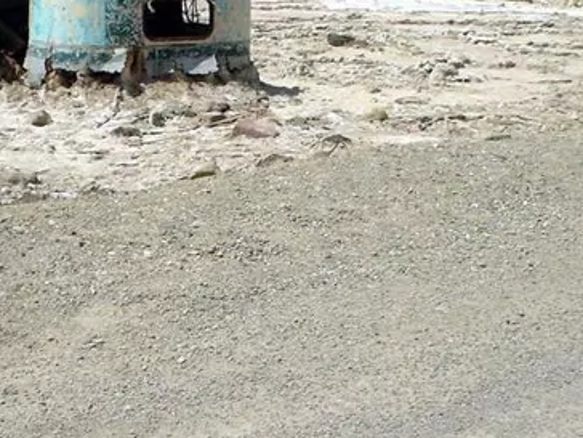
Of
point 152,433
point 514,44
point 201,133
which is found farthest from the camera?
point 514,44

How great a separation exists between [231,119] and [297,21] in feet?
43.9

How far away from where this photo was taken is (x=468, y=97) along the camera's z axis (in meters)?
16.5

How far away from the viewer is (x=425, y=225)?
8216 mm

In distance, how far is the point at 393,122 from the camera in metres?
14.2

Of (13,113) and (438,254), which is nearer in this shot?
(438,254)

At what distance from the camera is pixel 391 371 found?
595cm

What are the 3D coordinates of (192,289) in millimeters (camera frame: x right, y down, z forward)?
(-543, 387, 6909)

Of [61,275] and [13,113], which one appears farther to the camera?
[13,113]

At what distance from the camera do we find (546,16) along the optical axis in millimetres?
27535

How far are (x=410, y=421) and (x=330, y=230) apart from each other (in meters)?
2.72

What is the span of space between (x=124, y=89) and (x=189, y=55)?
115 cm

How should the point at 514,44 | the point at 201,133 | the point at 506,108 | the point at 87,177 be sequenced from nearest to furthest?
the point at 87,177, the point at 201,133, the point at 506,108, the point at 514,44

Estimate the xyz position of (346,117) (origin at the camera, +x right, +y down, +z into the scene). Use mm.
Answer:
(639, -1170, 14541)

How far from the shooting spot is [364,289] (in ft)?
23.1

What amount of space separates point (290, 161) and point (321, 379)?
5.19 m

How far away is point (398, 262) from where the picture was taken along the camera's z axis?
7.52 metres

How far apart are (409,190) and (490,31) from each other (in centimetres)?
1623

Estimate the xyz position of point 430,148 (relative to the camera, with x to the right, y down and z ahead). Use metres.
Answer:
(1.19, -0.61, 10.83)

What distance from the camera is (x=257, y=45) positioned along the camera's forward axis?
2226 cm

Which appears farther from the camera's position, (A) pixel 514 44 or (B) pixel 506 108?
(A) pixel 514 44

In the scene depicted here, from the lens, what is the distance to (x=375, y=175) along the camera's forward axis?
9431 mm

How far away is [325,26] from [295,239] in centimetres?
1833
